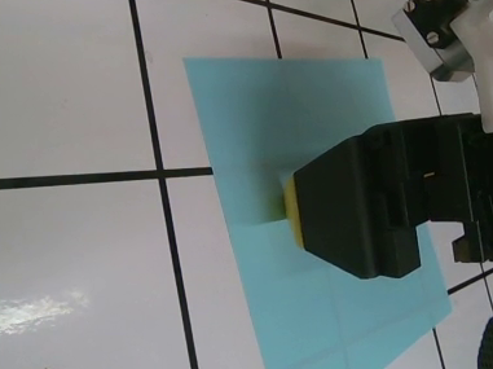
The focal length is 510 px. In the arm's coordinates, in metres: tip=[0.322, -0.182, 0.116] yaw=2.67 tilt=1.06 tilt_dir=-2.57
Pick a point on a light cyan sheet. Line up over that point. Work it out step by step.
Light cyan sheet: at (330, 329)
Where the gripper would land: (14, 347)
Error right in the image ≈ 0.167 m
Error up in the image ≈ 0.012 m
Image right, in the arm's axes = (cos(yaw), sin(yaw)) = (cos(2.67), sin(2.67)) = (-0.891, 0.454)
Image up, in the arm's axes = (-sin(yaw), cos(yaw)) = (-0.454, -0.891)
Move = error right · image right + error up · image up = 0.167 · (-0.891, 0.454) + 0.012 · (-0.454, -0.891) = (-0.154, 0.065) m
New position = tip + move = (0.322, -0.182) + (-0.154, 0.065) = (0.168, -0.117) m
Distance to move = √((-0.154)² + 0.065²) = 0.167 m
Lined up before moving (within 0.02 m)? 0.167 ≥ 0.02, so no
